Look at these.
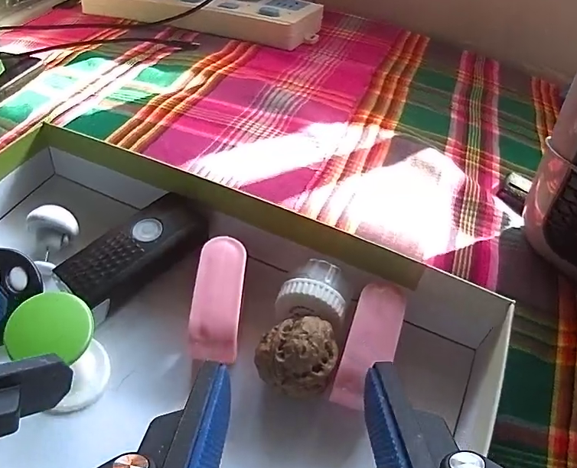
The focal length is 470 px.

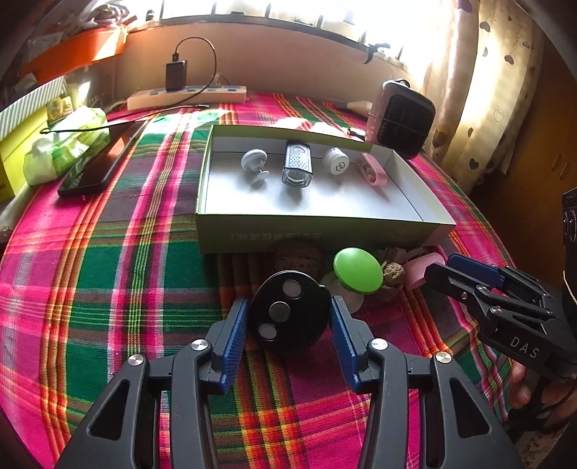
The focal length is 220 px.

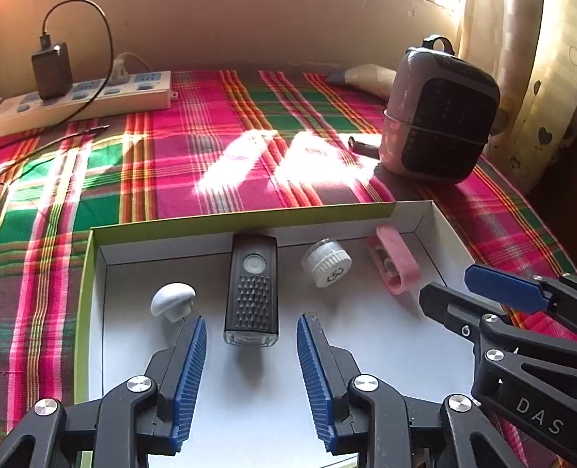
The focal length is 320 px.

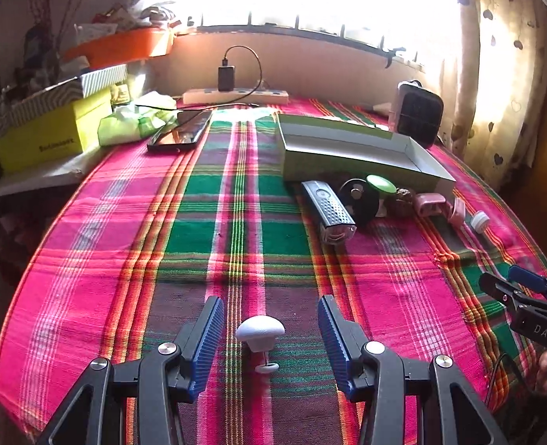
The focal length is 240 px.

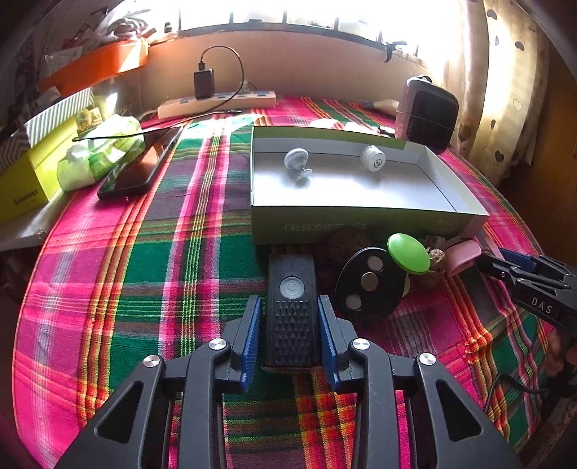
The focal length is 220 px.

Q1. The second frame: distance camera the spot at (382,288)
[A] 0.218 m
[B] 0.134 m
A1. [B] 0.134 m

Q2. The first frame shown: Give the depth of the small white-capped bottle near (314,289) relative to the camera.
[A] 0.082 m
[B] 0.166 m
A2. [B] 0.166 m

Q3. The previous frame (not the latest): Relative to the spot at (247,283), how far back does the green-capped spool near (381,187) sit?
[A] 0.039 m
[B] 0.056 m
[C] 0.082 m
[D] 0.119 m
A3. [B] 0.056 m

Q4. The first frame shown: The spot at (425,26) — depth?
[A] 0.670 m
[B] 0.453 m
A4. [B] 0.453 m

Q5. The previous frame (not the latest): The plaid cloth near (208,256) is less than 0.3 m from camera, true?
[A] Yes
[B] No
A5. [A] Yes

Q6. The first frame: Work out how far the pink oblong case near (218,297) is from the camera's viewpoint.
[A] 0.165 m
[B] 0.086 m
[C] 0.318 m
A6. [A] 0.165 m

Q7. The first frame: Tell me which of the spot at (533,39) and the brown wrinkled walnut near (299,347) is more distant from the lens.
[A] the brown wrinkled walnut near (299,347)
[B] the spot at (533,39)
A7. [B] the spot at (533,39)

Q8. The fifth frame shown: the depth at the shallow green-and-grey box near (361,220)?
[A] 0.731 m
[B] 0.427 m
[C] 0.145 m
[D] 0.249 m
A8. [C] 0.145 m

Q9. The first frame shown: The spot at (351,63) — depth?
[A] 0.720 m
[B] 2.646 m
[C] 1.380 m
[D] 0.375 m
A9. [D] 0.375 m

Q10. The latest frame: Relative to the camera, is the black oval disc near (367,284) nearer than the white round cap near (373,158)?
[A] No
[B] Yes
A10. [B] Yes

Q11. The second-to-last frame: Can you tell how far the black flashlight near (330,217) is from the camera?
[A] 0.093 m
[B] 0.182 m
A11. [B] 0.182 m

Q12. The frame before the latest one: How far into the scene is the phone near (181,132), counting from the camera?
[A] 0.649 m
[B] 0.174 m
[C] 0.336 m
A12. [C] 0.336 m

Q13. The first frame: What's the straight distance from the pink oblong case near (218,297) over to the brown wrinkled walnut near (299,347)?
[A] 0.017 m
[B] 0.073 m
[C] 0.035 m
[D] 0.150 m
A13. [C] 0.035 m

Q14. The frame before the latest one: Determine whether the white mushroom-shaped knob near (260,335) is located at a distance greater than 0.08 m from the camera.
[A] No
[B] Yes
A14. [B] Yes

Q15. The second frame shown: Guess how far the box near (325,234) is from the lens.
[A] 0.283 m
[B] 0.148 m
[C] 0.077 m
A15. [B] 0.148 m

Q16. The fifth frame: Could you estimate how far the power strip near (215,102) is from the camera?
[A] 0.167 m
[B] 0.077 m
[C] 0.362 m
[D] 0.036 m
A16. [C] 0.362 m

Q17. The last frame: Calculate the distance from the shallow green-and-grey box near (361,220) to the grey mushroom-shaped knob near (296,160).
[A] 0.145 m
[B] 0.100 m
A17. [B] 0.100 m

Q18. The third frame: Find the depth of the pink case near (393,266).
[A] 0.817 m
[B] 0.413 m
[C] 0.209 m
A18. [C] 0.209 m

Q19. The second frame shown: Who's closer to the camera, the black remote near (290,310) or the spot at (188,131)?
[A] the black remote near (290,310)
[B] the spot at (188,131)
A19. [A] the black remote near (290,310)

